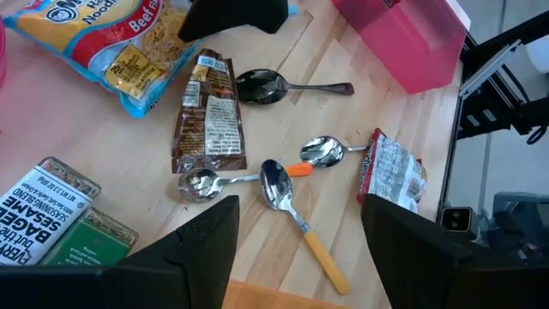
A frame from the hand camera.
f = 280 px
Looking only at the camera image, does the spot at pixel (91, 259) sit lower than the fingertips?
yes
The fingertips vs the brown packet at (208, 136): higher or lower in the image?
lower
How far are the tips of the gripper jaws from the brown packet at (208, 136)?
~20 cm
